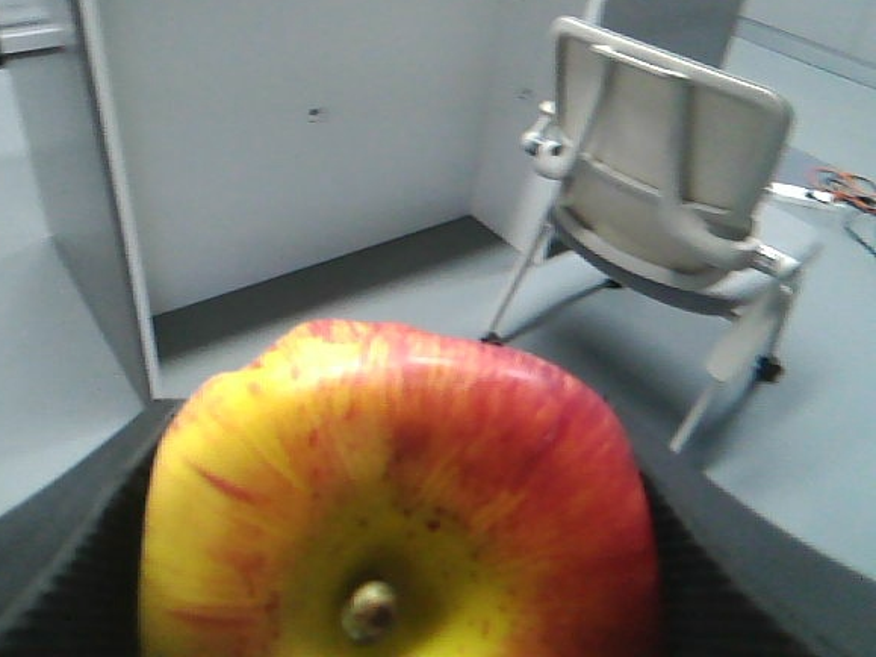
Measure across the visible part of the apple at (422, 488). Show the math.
Actual size ~ 6.0 cm
Endpoints: (150, 488), (642, 488)
Apparent size = 642 - 150 = 492 px
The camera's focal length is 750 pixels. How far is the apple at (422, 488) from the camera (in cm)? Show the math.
Distance = focal length * actual size / apparent size = 750 * 6.0 / 492 = 9.1 cm
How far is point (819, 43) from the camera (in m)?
3.62
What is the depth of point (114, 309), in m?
1.60
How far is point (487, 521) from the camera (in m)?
0.09
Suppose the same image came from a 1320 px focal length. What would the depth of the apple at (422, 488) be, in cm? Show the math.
Distance = focal length * actual size / apparent size = 1320 * 6.0 / 492 = 16.1 cm
